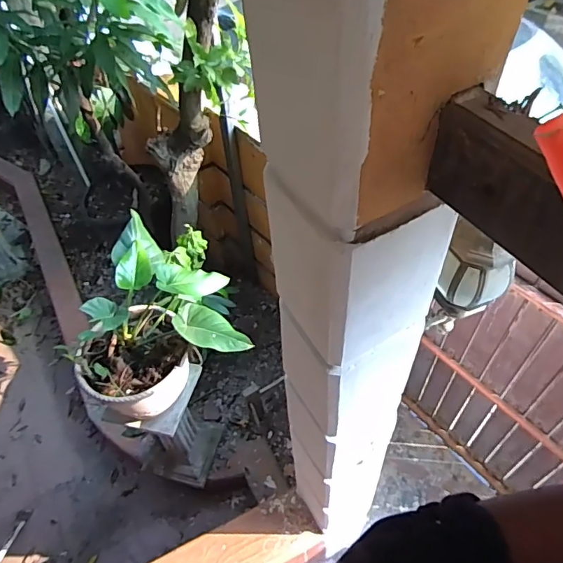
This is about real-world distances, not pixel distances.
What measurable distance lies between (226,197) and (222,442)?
129.3cm

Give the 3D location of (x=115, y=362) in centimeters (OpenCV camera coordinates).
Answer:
(-55.8, 27.1, 159.0)

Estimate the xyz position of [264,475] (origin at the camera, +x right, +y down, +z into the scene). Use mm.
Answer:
(-78, 883, 2151)

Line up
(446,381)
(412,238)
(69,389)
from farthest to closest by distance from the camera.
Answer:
(69,389) → (446,381) → (412,238)

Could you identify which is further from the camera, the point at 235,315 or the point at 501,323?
the point at 235,315

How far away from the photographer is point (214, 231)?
270.2 cm

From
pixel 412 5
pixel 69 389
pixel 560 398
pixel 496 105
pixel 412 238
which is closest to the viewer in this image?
pixel 412 5

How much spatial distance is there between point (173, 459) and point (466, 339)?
1.389 m

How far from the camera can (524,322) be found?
1669 millimetres

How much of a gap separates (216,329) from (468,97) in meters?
1.234

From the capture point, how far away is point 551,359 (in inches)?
65.44

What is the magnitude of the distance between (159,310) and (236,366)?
0.910m

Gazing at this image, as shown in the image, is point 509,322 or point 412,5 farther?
point 509,322

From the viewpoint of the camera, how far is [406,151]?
46.6cm

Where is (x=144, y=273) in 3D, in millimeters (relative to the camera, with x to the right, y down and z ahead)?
(-457, -26, 1572)

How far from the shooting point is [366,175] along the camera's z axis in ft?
1.511

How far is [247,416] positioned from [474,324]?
1.127 m

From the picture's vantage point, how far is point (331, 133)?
16.65 inches

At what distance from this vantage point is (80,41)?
1.511m

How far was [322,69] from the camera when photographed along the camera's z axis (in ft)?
1.296

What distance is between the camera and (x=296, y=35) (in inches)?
16.21

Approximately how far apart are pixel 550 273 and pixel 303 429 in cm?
93.2

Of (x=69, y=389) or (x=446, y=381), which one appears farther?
(x=69, y=389)
